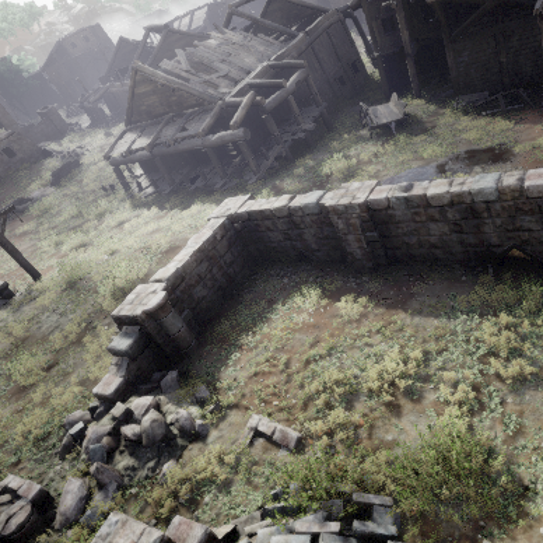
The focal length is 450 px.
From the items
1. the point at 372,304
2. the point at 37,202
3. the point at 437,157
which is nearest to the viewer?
the point at 372,304

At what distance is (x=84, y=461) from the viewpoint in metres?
11.4

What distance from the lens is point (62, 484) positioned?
11.3m

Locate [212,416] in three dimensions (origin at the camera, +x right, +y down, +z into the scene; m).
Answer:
(-1.34, 3.45, 11.28)

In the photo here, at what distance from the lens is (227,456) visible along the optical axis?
32.3ft

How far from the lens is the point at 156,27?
39.5 metres

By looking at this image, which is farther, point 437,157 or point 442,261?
point 437,157

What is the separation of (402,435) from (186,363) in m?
6.78

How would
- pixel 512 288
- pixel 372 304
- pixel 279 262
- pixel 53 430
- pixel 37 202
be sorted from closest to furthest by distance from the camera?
pixel 512 288
pixel 372 304
pixel 53 430
pixel 279 262
pixel 37 202

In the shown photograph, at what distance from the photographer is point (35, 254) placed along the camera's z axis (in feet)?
86.9

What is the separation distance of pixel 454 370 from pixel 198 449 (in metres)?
6.00

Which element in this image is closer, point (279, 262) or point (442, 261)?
point (442, 261)

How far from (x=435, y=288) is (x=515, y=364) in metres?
3.36

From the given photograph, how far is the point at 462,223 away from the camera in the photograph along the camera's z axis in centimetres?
1135

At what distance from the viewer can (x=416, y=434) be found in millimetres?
8738

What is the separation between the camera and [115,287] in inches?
691

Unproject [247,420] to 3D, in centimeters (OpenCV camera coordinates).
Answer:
(-49, 342, 1077)

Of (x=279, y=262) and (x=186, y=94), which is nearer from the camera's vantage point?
(x=279, y=262)

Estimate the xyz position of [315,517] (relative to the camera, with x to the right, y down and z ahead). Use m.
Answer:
(0.79, 4.07, 7.67)

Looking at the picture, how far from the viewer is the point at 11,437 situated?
1366 cm

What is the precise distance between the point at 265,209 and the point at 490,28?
1641 centimetres

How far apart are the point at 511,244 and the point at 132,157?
22591mm

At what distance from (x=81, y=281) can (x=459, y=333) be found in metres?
14.9
